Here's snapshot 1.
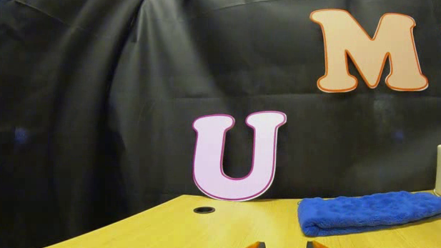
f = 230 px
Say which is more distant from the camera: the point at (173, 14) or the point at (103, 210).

The point at (173, 14)

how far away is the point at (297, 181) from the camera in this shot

Approximately 60.7cm

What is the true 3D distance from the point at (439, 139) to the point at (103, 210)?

Approximately 101.5cm

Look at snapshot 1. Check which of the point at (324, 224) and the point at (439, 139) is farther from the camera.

The point at (439, 139)

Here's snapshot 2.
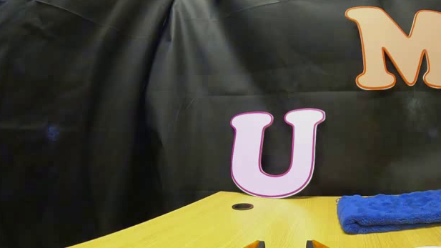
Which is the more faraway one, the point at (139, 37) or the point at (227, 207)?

The point at (139, 37)

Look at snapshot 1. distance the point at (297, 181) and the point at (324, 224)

Approximately 29.2cm

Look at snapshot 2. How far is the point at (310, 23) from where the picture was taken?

Approximately 63.8cm

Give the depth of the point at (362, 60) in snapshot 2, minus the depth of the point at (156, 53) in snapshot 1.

-17.6cm

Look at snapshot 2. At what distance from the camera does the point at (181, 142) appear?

Approximately 68.9cm

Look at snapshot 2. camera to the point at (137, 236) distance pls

Approximately 33.9cm

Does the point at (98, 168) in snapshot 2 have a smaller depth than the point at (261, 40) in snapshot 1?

Yes

